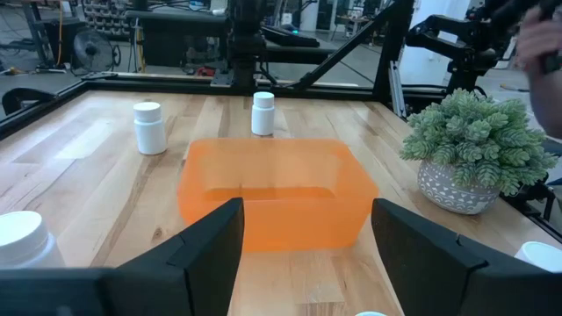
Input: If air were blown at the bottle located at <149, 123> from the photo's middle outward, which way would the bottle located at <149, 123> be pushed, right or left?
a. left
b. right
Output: a. left
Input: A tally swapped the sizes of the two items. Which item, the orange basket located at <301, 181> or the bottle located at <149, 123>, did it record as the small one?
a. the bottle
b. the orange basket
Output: b. the orange basket
